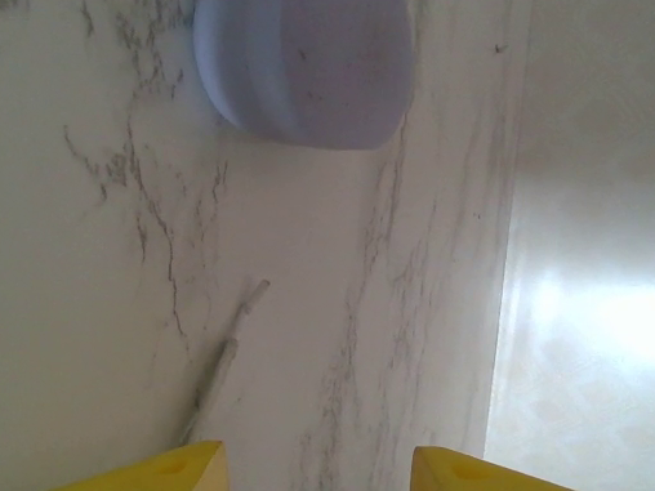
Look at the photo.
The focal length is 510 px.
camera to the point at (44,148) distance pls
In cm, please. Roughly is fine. Estimated at 8 cm.
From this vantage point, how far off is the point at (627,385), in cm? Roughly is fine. Around 41 cm.
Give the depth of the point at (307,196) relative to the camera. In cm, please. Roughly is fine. Roughly 15 cm from the viewpoint.
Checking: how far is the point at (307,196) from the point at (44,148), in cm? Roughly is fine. Best guess: 8 cm.
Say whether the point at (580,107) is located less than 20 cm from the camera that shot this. no
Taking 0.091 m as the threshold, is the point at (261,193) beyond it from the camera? yes
